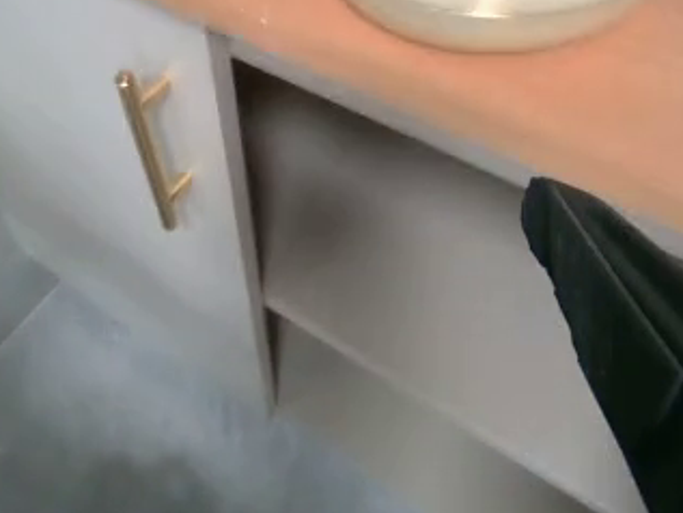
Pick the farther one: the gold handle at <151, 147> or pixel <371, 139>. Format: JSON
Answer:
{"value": "pixel <371, 139>"}
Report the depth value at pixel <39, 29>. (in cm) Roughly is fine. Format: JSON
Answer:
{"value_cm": 44}
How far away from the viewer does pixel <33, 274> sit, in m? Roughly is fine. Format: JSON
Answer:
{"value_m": 1.01}
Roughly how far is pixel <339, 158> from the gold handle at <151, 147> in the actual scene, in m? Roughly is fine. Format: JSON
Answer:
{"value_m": 0.27}
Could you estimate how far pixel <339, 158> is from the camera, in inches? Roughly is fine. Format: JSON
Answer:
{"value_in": 26}
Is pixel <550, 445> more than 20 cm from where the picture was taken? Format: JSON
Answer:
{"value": true}
